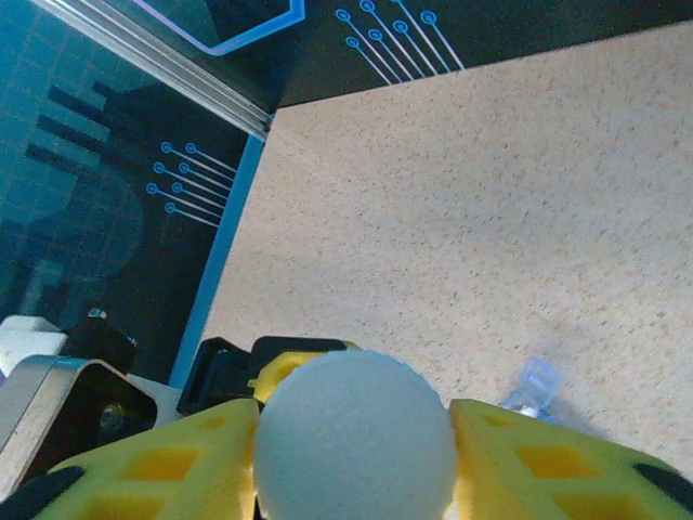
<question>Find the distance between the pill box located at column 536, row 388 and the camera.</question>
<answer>Roughly 326 mm from the viewpoint.</answer>
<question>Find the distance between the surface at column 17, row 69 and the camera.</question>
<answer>Roughly 552 mm from the viewpoint.</answer>
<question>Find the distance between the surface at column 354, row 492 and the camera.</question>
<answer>Roughly 76 mm from the viewpoint.</answer>
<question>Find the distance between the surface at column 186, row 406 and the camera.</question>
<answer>Roughly 170 mm from the viewpoint.</answer>
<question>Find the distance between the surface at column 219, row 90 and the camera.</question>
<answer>Roughly 726 mm from the viewpoint.</answer>
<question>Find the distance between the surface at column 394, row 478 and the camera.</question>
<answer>Roughly 77 mm from the viewpoint.</answer>
